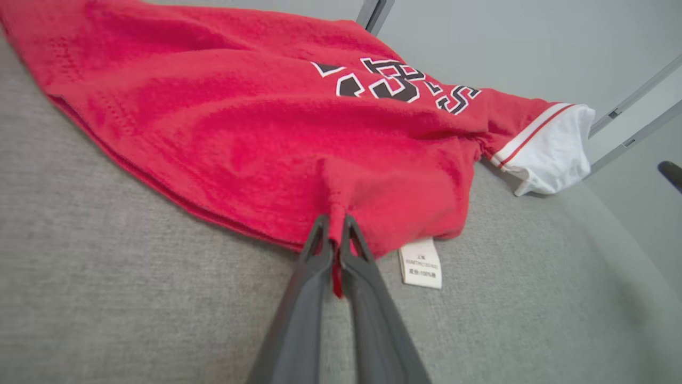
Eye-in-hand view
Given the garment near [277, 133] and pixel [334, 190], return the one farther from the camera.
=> The garment near [277, 133]
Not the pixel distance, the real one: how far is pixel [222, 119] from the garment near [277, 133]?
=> 3.0 centimetres
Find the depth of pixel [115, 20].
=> 13.1 centimetres
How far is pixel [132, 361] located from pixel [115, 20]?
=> 16.7 centimetres
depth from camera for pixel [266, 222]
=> 11.8 centimetres
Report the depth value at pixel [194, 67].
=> 14.1 centimetres
